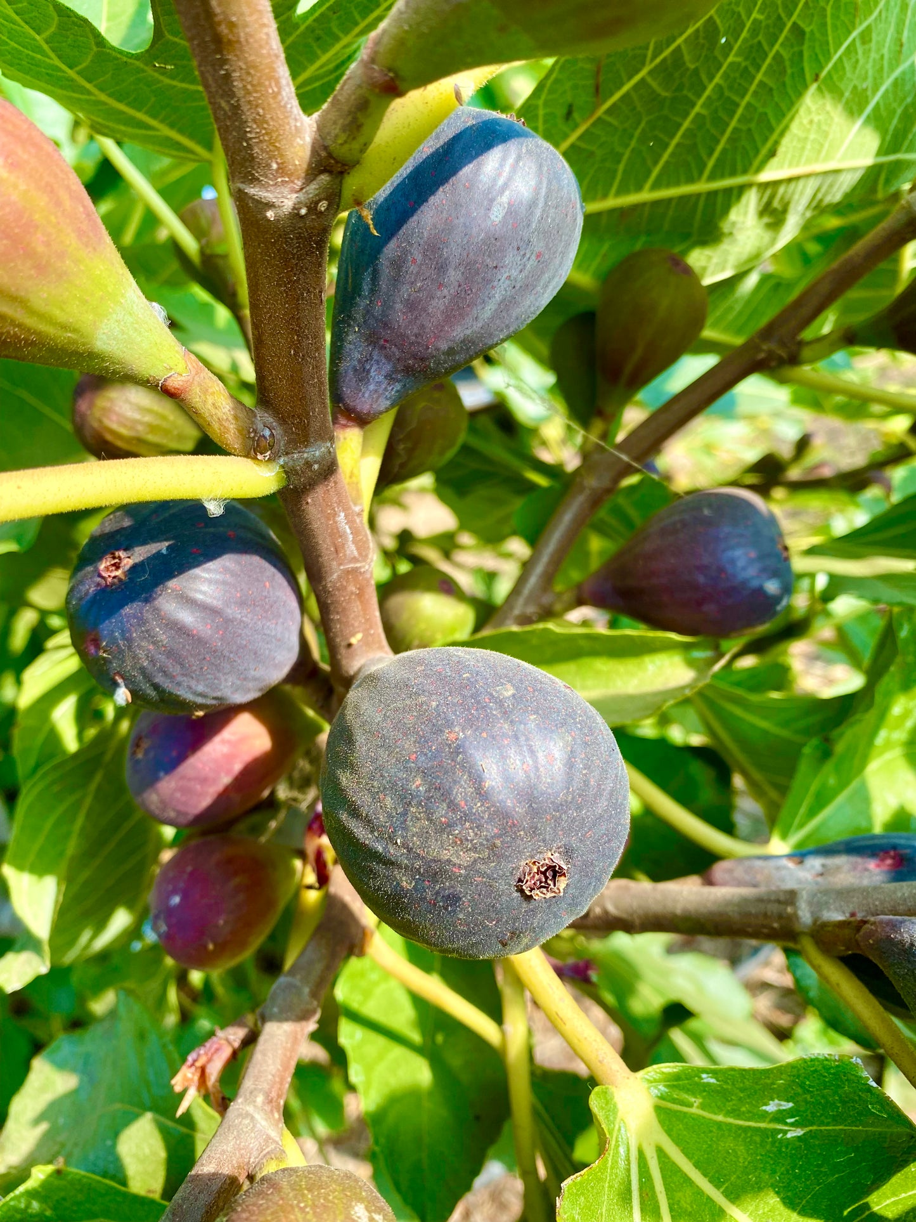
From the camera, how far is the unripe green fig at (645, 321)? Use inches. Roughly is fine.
about 12 inches
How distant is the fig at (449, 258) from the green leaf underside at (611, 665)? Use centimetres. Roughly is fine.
about 11 centimetres
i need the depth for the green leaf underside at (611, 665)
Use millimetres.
about 299 millimetres
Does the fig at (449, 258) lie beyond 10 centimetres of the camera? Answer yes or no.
yes
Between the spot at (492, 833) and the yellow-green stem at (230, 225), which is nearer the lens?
the spot at (492, 833)
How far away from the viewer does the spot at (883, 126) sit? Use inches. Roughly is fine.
about 13 inches
